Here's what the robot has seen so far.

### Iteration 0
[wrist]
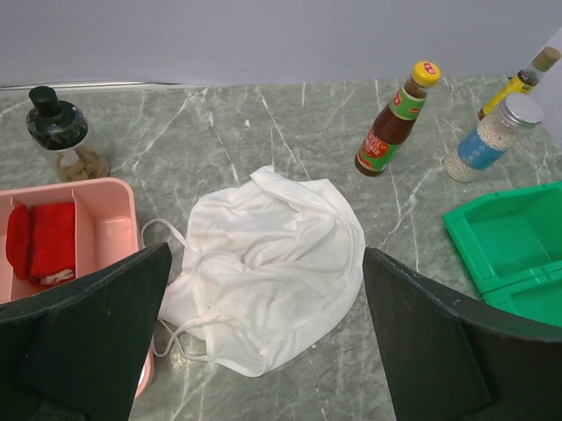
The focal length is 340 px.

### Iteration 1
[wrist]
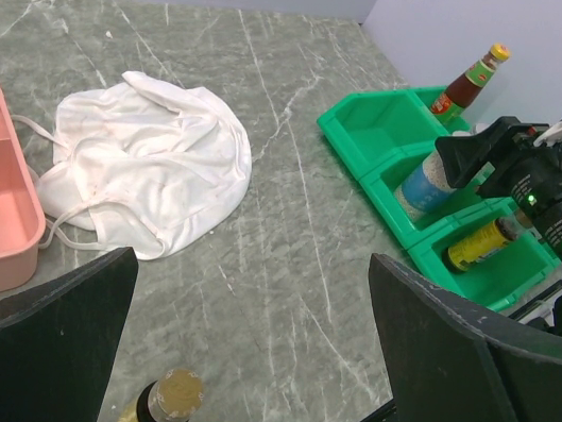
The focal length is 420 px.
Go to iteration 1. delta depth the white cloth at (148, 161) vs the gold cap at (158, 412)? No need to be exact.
232 millimetres
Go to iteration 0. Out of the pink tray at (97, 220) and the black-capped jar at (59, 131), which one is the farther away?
the pink tray
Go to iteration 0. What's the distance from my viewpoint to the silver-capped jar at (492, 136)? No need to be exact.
495 millimetres
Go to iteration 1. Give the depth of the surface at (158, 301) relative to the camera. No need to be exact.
416 millimetres
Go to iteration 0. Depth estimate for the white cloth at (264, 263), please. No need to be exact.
438 millimetres
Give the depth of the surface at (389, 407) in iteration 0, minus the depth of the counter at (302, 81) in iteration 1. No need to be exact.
-348 millimetres
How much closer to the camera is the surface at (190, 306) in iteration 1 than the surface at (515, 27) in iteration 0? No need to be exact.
216 millimetres
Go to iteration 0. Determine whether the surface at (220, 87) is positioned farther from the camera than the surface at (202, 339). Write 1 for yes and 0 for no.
1
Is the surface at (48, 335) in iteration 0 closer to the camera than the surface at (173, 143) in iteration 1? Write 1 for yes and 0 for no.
1
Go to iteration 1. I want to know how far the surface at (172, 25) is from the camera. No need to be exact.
683 millimetres
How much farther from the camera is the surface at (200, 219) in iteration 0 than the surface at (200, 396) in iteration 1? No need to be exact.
213 millimetres
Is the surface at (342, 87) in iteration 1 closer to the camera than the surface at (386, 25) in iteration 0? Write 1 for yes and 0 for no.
0
